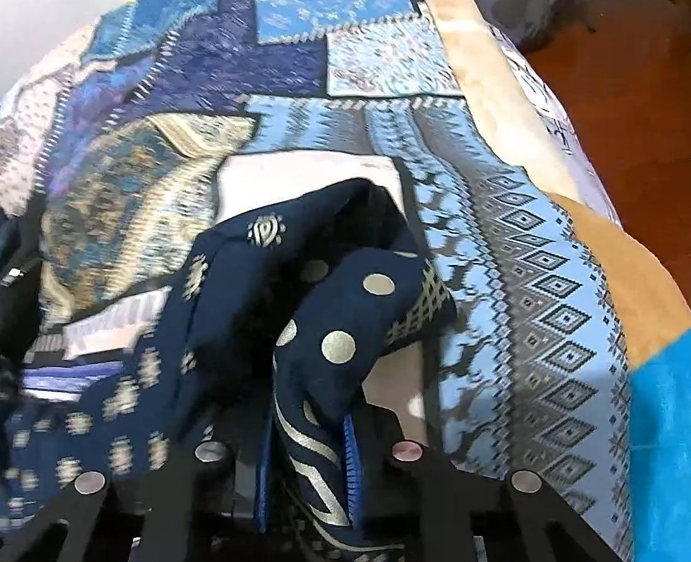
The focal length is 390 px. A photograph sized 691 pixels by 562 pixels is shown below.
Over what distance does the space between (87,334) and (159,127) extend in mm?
170

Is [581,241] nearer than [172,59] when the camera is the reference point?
Yes

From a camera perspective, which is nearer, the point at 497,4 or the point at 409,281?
the point at 409,281

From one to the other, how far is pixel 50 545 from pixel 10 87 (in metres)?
1.754

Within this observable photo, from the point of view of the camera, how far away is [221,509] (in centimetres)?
6.2

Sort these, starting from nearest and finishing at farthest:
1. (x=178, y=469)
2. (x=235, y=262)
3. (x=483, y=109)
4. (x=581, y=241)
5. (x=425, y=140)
(x=178, y=469)
(x=235, y=262)
(x=581, y=241)
(x=425, y=140)
(x=483, y=109)

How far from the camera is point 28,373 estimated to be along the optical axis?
0.231m

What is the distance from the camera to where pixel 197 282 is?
0.335 feet

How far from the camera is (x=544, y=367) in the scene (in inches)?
5.14

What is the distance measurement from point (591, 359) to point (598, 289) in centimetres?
3.2

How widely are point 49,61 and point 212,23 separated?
1.083 feet

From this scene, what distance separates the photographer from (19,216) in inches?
13.48

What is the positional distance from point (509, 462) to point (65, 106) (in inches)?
24.52

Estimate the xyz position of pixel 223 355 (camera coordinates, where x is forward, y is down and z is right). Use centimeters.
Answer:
(9.4, 1.9, -3.0)

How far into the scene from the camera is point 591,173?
14.79 inches

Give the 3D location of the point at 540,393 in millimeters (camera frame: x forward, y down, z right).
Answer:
(127, 41, 73)

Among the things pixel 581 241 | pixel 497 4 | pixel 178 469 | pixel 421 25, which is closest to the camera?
pixel 178 469

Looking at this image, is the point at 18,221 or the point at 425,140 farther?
the point at 18,221

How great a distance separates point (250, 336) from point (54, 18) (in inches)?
59.66

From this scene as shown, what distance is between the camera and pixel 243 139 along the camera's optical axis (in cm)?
27.5

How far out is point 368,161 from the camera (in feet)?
0.639

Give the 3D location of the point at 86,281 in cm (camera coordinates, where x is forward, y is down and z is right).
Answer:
(21.7, 0.0, -17.0)

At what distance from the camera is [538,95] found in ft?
1.308
